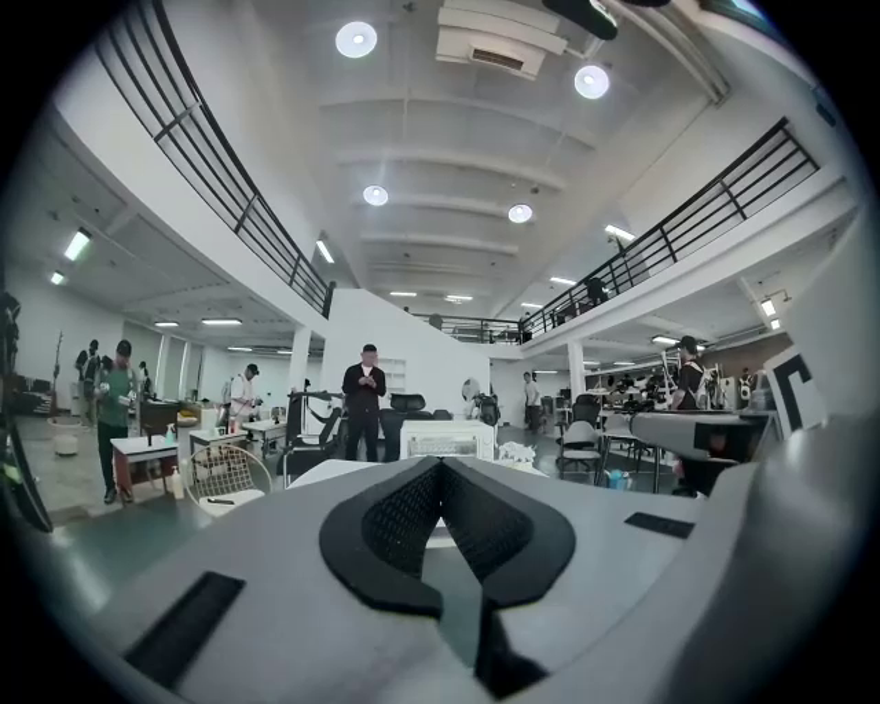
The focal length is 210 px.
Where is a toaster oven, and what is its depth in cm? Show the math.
Position in the image: (447, 442)
Edges: (400, 438), (494, 441)
Apparent span = √((494 − 400)² + (441 − 438)²) = 94 px
Physical span ≈ 43.8 cm
Distance = focal length × physical span / apparent span = 210 × 43.8 / 94 = 97.9 cm
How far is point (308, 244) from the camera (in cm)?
399.9
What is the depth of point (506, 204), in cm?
521.9
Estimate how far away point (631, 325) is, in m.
3.330
